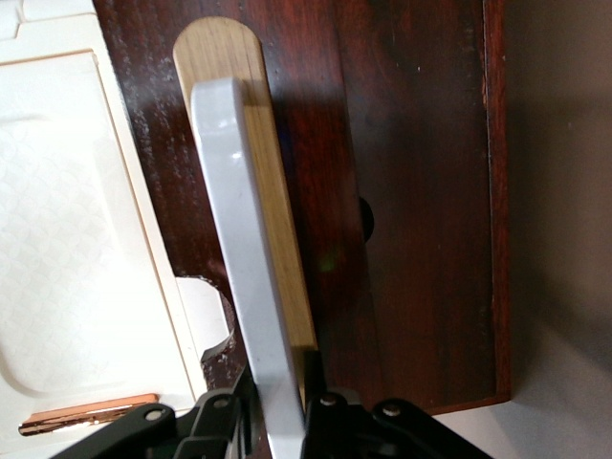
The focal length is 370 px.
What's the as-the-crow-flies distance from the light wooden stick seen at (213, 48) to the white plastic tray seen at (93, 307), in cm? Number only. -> 24.0
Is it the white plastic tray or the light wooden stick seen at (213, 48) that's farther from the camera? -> white plastic tray
